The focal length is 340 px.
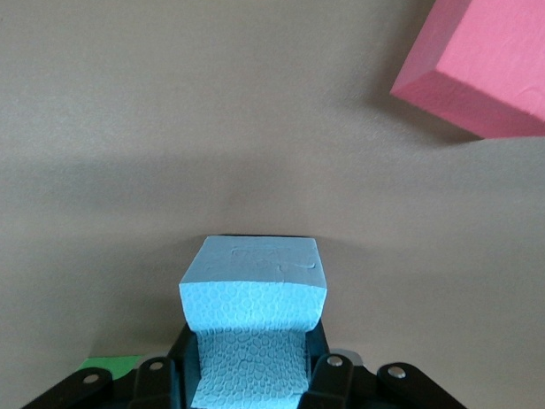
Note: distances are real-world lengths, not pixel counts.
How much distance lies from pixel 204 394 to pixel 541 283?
0.644ft

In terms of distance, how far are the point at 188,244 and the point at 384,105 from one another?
0.134 m

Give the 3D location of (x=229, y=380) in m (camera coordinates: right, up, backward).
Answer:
(-0.017, -0.071, -0.136)

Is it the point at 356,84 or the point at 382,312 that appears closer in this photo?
the point at 356,84

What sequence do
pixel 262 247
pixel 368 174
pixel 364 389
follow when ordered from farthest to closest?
pixel 368 174 → pixel 262 247 → pixel 364 389

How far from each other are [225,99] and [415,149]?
0.353 feet

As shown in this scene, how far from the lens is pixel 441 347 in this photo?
20.6 cm

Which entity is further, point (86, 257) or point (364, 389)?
point (86, 257)

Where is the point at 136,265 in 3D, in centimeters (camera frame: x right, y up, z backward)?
(-8.1, -3.6, -20.4)

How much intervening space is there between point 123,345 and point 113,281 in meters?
0.043

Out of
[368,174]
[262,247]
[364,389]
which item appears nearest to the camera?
[364,389]

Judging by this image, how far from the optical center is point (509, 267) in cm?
19.6

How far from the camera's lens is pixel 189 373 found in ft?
0.419

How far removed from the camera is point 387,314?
20.4cm

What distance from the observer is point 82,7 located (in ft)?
0.601

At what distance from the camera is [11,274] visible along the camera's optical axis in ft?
0.695

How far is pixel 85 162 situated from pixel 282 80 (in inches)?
4.78

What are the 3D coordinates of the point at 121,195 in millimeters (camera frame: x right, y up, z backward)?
(-87, 5, -198)

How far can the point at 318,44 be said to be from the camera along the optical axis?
0.592 feet

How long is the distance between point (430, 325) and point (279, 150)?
0.139 m

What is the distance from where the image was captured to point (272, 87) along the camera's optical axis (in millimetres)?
185

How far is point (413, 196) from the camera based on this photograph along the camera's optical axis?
7.53 inches

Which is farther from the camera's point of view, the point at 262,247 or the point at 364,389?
the point at 262,247
